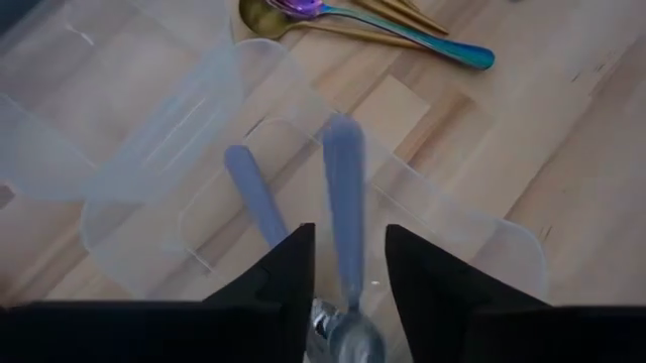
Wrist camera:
### Tell me the along-axis distance from the gripper's tips to the iridescent purple spoon near (474, 55). Answer in a sentence.
I'd say 17.6 cm.

### Please tell me how far I should go up or down in the tool frame to center on the iridescent purple spoon near (474, 55). Answer in a sentence.
Moving 6.3 cm up aligns it.

### On the wrist camera, does the arm need to shift up or down to be pointed dead at the gold spoon near (263, 18)? Tell me briefly.
Up, as the camera sees it.

### Determine the left-right offset of the gold spoon near (263, 18) from the fingertips. Tell me briefly.
Roughly 5.7 cm left for the gold spoon near (263, 18).

### Along the approach vector, what's the offset from the TCP to the gold spoon near (263, 18)? Tell me briefly.
17.9 cm more.

### Determine the left-right offset of the iridescent purple spoon near (474, 55) from the fingertips. Tell me briefly.
Something like 10.6 cm right.

